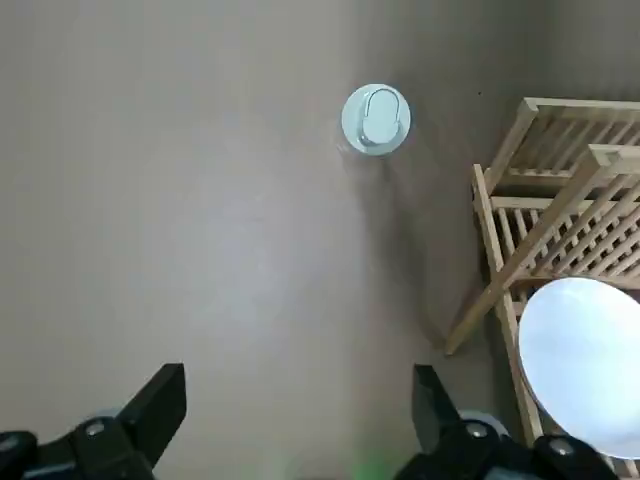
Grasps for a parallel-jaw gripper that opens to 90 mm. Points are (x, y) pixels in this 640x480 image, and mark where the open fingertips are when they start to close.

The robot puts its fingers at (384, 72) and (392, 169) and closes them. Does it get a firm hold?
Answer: Yes

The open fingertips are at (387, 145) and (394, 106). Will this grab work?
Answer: No

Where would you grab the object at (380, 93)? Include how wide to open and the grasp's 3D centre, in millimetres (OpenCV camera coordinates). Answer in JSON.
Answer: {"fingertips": [[349, 80], [395, 162]], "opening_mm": 82, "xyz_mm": [45, -110, 346]}

